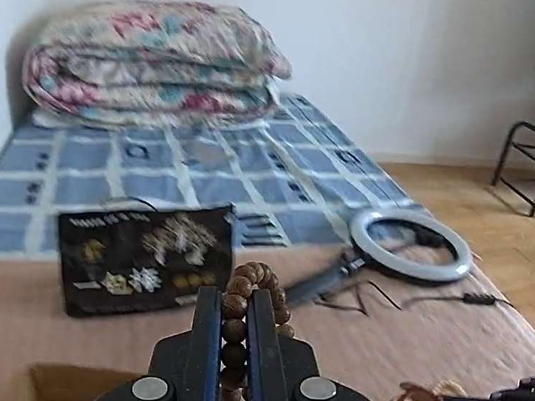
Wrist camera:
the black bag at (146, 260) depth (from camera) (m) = 0.570
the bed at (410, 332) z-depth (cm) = 61.0
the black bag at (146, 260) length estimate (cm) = 23.3
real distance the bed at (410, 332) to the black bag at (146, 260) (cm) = 40.3
